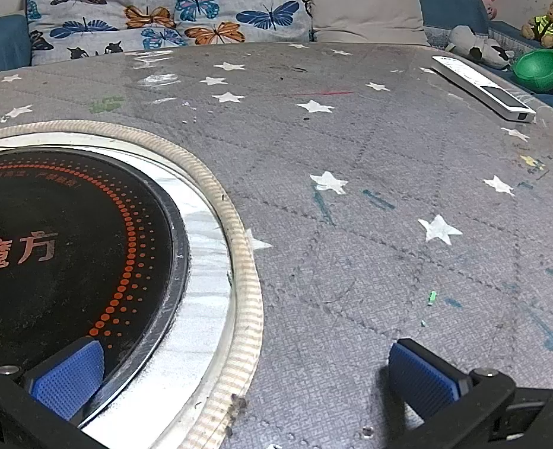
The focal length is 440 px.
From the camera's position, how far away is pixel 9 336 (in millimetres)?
148

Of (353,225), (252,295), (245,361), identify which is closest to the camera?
(245,361)

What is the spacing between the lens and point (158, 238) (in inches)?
8.13

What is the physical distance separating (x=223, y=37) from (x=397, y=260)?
160.3cm

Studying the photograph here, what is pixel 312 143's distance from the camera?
29.4cm

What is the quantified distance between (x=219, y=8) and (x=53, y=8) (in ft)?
2.131

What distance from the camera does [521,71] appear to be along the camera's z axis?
163.1cm

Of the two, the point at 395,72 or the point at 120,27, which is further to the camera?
the point at 120,27

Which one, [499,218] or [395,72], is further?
[395,72]

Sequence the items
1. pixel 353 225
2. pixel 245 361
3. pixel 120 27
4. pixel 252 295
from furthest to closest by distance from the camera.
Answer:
pixel 120 27, pixel 353 225, pixel 252 295, pixel 245 361

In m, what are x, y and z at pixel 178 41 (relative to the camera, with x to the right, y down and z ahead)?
(-0.360, -0.697, 1.534)

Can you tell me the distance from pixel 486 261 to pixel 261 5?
167.9 centimetres

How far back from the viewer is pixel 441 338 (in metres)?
0.166

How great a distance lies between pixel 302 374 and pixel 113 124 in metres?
0.227

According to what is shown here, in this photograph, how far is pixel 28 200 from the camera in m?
0.222

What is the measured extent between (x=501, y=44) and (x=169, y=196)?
8.019 ft

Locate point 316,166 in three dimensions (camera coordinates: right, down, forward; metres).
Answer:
(0.025, -0.035, 0.268)

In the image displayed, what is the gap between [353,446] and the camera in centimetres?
12.6

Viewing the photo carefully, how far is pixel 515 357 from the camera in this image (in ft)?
0.518

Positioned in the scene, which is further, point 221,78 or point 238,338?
point 221,78

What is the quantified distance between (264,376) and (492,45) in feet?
7.639

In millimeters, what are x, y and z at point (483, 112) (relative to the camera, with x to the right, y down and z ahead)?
(207, -111, 392)

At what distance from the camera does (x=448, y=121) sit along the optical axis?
0.357 m
